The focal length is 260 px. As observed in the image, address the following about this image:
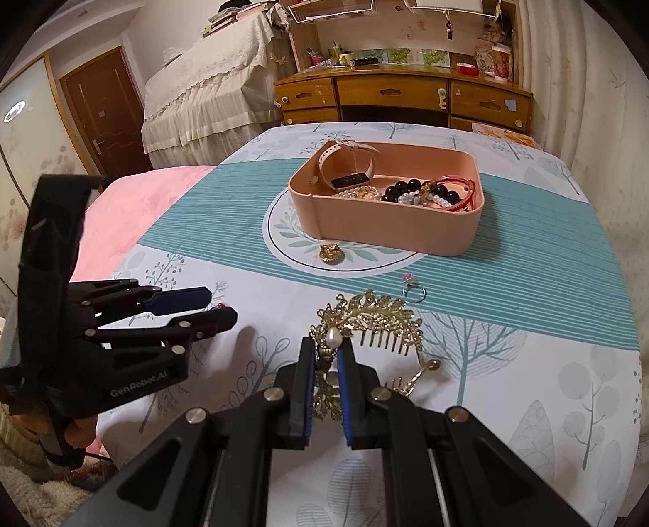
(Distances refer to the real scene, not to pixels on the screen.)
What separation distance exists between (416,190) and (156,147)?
90.61 inches

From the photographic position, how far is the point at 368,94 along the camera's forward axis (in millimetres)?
917

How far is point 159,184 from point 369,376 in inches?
44.33

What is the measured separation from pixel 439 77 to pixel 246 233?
97.9 cm

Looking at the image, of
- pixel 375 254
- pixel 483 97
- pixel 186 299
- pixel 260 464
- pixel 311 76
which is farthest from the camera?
pixel 311 76

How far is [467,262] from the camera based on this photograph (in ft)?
0.626

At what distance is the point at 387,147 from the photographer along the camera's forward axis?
0.270 metres

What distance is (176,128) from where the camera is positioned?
4.645 feet

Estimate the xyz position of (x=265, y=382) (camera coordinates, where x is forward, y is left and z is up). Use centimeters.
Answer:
(15.6, 4.0, -8.1)

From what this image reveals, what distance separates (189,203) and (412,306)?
1.218 ft

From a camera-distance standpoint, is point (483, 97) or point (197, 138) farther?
point (197, 138)

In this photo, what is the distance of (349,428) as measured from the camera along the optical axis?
2.44 inches

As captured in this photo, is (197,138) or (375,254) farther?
(197,138)

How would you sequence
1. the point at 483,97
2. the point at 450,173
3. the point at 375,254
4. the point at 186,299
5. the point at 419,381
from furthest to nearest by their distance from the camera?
the point at 483,97, the point at 450,173, the point at 375,254, the point at 186,299, the point at 419,381

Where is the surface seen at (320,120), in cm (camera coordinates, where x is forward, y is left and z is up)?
(111.8, 1.9, 70.8)

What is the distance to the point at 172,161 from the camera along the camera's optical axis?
168.3cm

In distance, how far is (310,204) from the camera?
212mm

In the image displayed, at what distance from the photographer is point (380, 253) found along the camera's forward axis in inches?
8.47

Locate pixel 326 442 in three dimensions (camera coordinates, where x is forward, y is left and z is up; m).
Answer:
(0.123, -0.001, -0.105)

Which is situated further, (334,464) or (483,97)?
(483,97)

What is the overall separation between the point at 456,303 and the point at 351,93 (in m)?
1.106

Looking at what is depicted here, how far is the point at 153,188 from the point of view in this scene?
86.8 centimetres

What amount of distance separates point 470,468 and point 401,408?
0.030 meters
